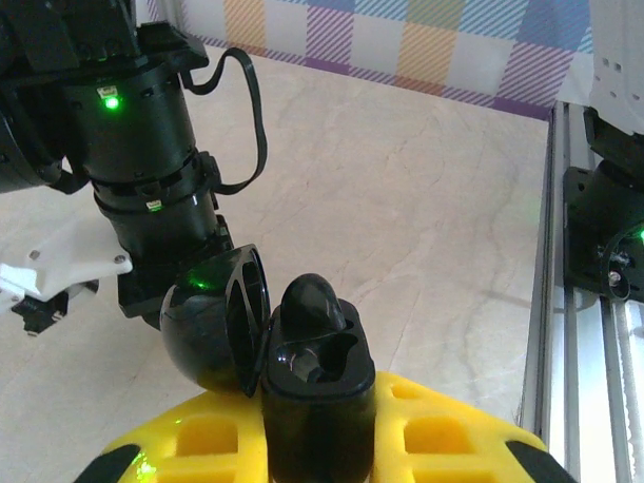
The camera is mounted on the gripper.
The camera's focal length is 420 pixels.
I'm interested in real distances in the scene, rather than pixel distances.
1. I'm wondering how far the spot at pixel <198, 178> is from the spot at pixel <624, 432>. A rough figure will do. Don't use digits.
Thirty-two centimetres
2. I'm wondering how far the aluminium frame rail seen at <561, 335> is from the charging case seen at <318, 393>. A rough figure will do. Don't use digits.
Thirty-four centimetres
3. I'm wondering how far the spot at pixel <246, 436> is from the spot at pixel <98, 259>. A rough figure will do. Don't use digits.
Twenty centimetres
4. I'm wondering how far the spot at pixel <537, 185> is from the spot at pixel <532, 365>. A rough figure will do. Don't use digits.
Twenty-six centimetres
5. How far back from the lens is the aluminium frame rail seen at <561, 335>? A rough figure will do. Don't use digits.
Thirty-three centimetres
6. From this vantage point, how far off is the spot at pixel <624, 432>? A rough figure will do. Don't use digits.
Twenty-eight centimetres
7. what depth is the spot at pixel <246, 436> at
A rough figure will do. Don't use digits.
Six centimetres
